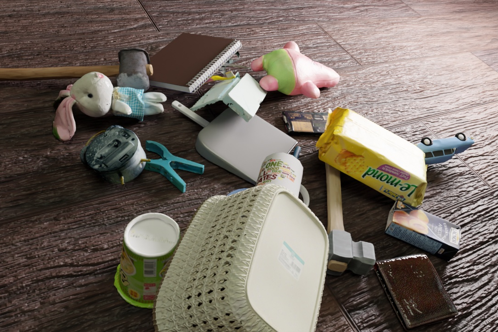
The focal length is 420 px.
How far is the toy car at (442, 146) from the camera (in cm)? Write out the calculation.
Edge pixels: (418, 147), (474, 141)
Physical span ≈ 12.6 cm
Apparent span = √((474 - 418)² + (147 - 141)²) = 56 px
Depth = focal length × physical span / apparent span = 420 × 12.6 / 56 = 94.5 cm
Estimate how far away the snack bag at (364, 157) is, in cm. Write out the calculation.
Edge pixels: (325, 129), (427, 184)
Physical span ≈ 23.3 cm
Apparent span = √((427 - 325)² + (184 - 129)²) = 116 px
Depth = focal length × physical span / apparent span = 420 × 23.3 / 116 = 84.4 cm
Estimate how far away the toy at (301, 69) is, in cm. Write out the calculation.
Edge pixels: (251, 69), (333, 69)
Physical span ≈ 19.7 cm
Apparent span = 333 - 251 = 82 px
Depth = focal length × physical span / apparent span = 420 × 19.7 / 82 = 100.9 cm
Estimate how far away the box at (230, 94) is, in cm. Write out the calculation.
Edge pixels: (190, 107), (259, 107)
Physical span ≈ 14.3 cm
Apparent span = 259 - 190 = 69 px
Depth = focal length × physical span / apparent span = 420 × 14.3 / 69 = 87.0 cm
